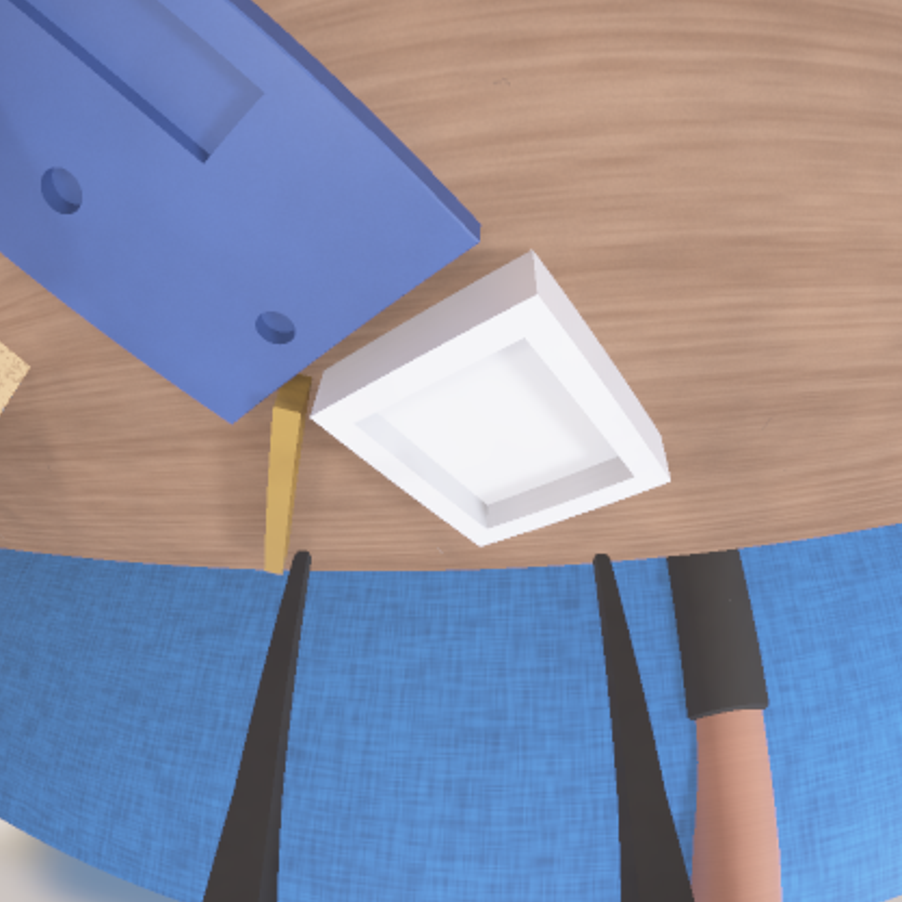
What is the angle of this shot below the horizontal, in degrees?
39
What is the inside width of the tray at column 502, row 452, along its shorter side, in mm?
53
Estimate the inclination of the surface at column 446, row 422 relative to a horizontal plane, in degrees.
0
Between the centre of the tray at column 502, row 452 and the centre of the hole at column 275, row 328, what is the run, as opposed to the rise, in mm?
68
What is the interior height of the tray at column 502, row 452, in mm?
10
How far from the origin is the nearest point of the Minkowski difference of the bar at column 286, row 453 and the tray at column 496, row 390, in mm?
5
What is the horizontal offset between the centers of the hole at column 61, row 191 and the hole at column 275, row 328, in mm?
67
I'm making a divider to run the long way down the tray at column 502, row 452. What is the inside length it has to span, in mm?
63
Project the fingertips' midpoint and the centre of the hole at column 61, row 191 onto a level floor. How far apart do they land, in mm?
126
